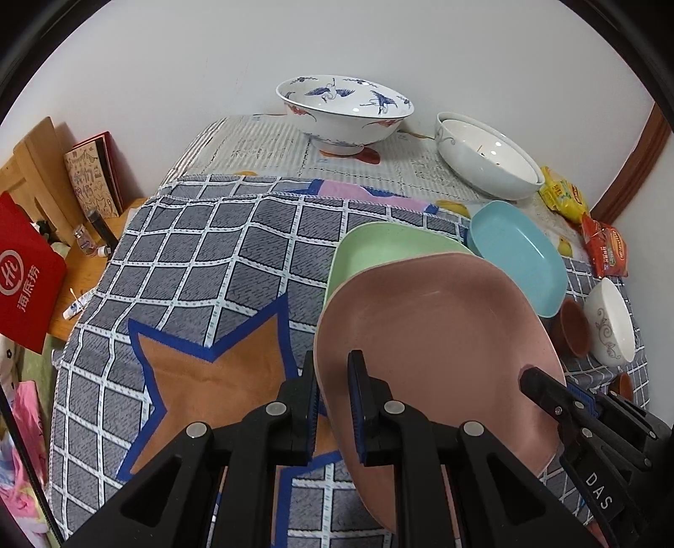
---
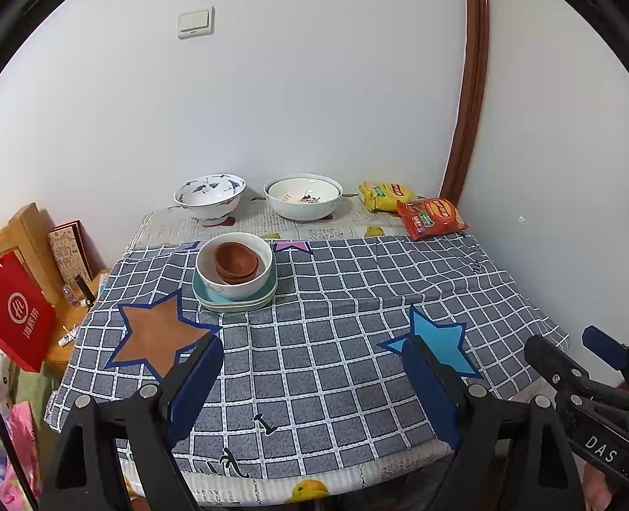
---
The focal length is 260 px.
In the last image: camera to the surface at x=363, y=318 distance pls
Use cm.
Maybe 39.7 cm.
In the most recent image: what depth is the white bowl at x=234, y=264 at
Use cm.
It's roughly 40.9 cm from the lens.
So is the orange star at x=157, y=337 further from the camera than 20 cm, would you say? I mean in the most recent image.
Yes
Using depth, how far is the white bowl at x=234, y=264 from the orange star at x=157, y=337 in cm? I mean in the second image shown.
The distance is about 17.3 cm.
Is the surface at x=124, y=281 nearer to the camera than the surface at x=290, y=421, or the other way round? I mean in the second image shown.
The closer one is the surface at x=290, y=421.
